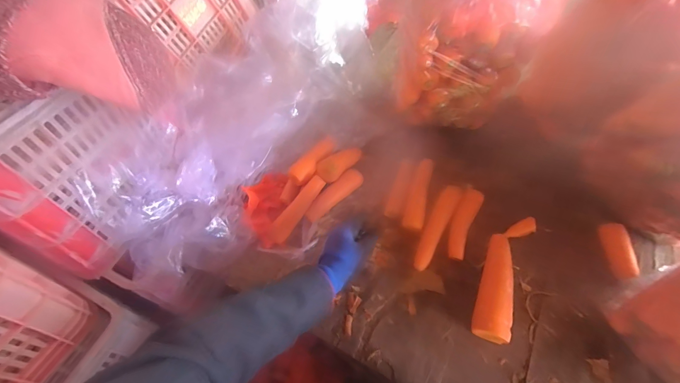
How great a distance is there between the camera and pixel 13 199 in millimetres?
419

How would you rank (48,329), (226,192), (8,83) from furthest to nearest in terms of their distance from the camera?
(226,192)
(48,329)
(8,83)

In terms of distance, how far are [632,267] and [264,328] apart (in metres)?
0.632

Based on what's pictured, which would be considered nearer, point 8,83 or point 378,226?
point 8,83

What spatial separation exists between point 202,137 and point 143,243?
0.223 metres

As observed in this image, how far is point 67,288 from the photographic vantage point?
0.519 metres

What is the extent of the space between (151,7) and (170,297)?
0.580m

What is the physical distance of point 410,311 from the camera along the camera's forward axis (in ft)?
1.830

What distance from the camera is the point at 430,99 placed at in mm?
701

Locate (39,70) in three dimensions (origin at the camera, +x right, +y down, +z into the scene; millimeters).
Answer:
(-390, -156, 408)

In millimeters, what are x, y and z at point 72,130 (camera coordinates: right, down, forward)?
(-410, -93, 481)

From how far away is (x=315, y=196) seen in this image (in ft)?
2.166

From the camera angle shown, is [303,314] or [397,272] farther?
[397,272]

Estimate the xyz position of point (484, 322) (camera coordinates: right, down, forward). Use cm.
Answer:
(22.9, 20.9, 50.9)

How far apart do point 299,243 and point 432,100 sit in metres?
0.420

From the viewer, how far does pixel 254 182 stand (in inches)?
26.93

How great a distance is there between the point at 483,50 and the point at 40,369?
92.4 centimetres

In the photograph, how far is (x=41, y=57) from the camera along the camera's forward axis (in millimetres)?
397

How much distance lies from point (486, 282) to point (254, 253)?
0.431 metres

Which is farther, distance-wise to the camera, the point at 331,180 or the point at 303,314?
the point at 331,180

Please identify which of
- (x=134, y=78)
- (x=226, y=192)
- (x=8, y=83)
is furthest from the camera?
(x=226, y=192)

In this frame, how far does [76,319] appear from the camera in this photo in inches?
20.43

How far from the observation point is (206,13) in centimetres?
71.7
